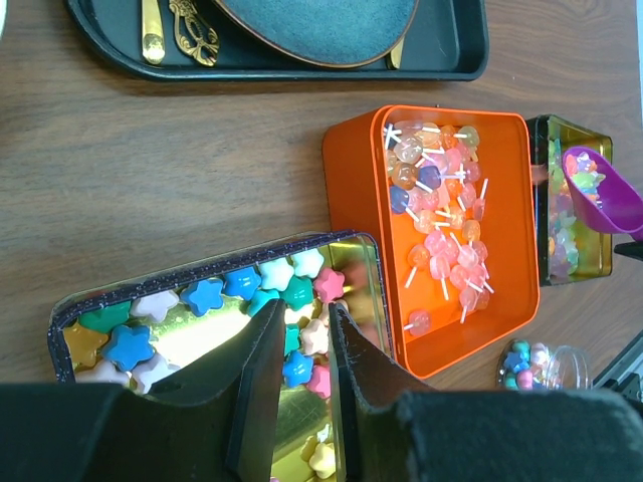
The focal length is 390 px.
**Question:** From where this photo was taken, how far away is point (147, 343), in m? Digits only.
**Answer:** 0.20

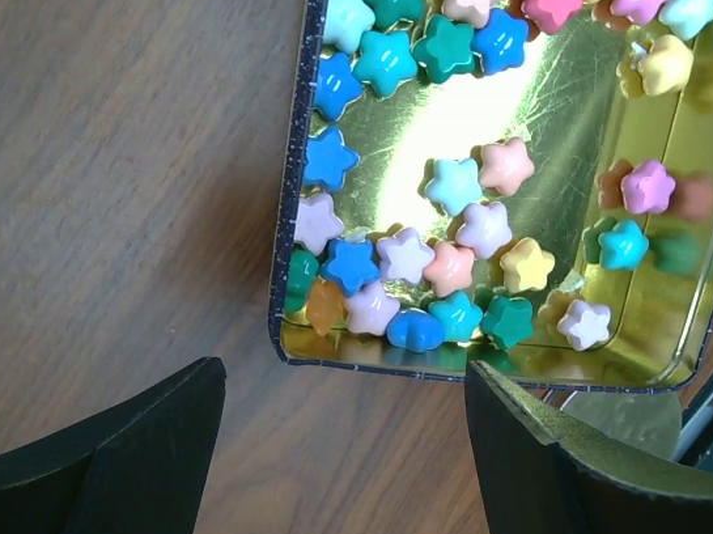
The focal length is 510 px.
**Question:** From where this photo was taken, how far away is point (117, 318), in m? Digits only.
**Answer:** 0.20

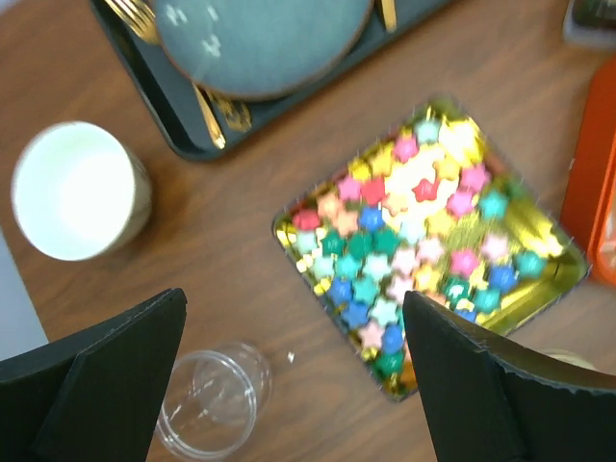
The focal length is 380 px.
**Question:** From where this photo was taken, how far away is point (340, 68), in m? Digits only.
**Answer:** 0.32

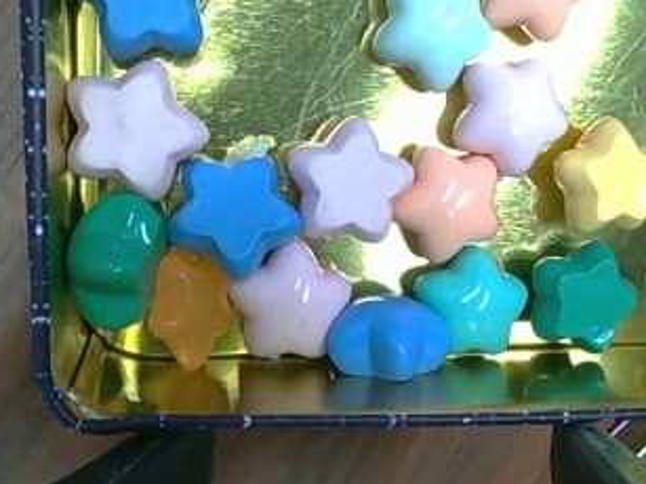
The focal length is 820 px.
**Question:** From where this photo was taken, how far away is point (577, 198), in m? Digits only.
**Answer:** 0.16

